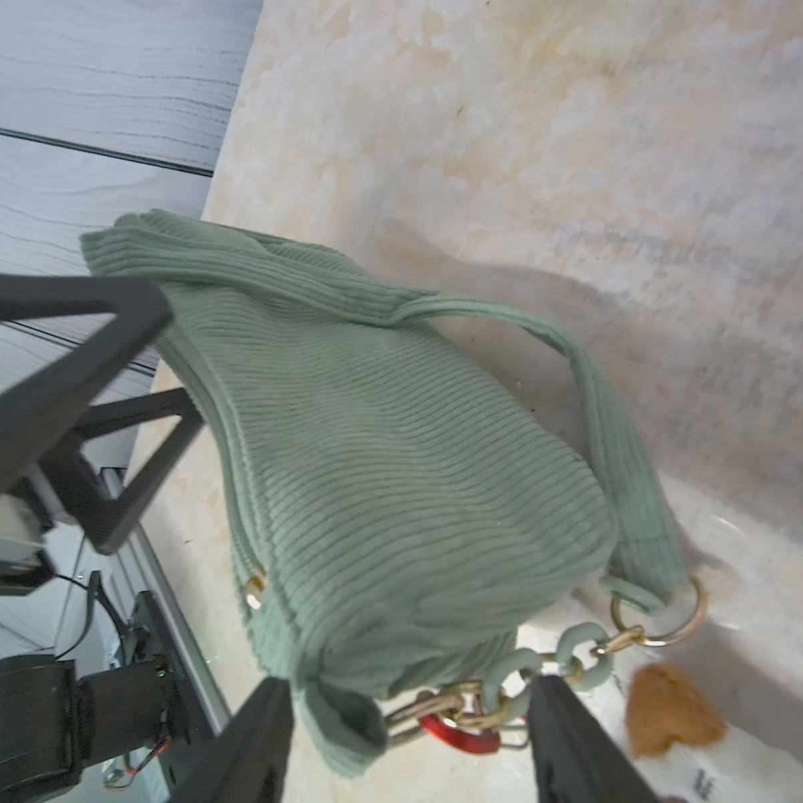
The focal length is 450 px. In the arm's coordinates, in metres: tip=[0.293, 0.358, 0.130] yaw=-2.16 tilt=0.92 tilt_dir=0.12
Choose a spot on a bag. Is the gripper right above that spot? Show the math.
Bag: at (401, 452)
Going straight down, the gripper lands at: (598, 602)
Gap right in the picture ~ -0.028 m
Gap up in the picture ~ 0.049 m
Picture right, in the arm's axes = (cos(yaw), sin(yaw)) = (cos(-2.16), sin(-2.16)) = (-0.556, -0.831)
Picture up, in the arm's axes = (-sin(yaw), cos(yaw)) = (0.831, -0.556)
Move = gap right * picture right + gap up * picture up = -0.028 * (-0.556, -0.831) + 0.049 * (0.831, -0.556) = (0.056, -0.004) m
Target = tip + move = (0.293, 0.358) + (0.056, -0.004) = (0.349, 0.354) m
Distance to move = sqrt(0.056**2 + (-0.004)**2) = 0.056 m
Lined up (within 0.02 m)? 0.056 >= 0.02, so no
